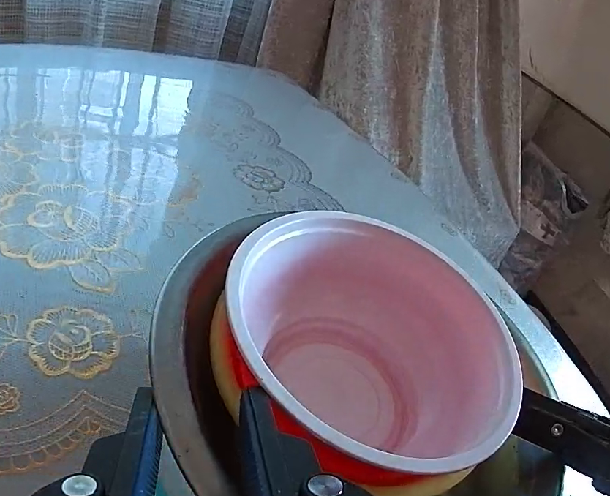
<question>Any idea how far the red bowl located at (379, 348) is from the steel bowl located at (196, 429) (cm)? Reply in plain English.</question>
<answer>The vector from the red bowl located at (379, 348) to the steel bowl located at (196, 429) has a length of 10.7 cm.</answer>
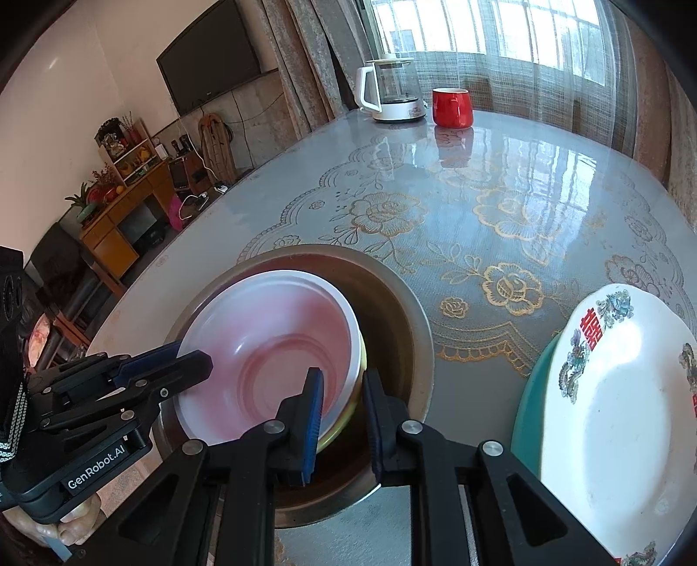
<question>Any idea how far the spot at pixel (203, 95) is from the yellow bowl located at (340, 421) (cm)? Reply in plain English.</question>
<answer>The vector from the spot at pixel (203, 95) to the yellow bowl located at (340, 421) has a length of 203.6 cm.</answer>
